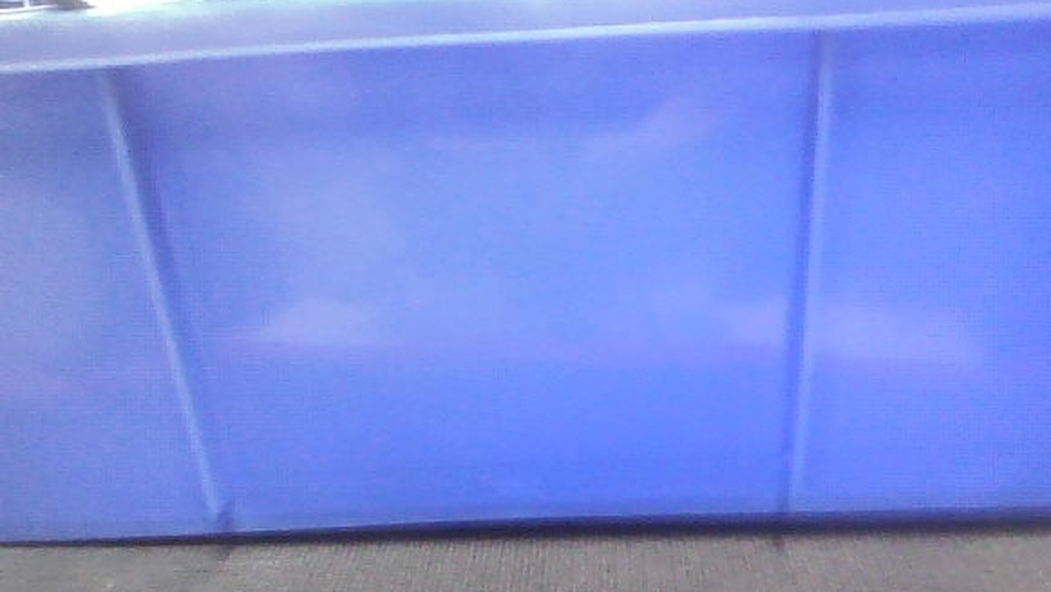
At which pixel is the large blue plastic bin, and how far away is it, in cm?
(776, 238), 26.1 cm
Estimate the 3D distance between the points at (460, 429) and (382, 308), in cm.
4.8
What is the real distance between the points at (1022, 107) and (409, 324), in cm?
18.7
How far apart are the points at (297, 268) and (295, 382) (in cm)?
3.8
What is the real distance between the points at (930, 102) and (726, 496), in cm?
13.7
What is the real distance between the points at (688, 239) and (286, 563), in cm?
17.7
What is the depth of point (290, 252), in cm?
26.4
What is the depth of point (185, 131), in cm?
25.5
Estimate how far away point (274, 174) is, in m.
0.256
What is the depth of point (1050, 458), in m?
0.293
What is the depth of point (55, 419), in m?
0.296
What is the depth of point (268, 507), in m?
0.307
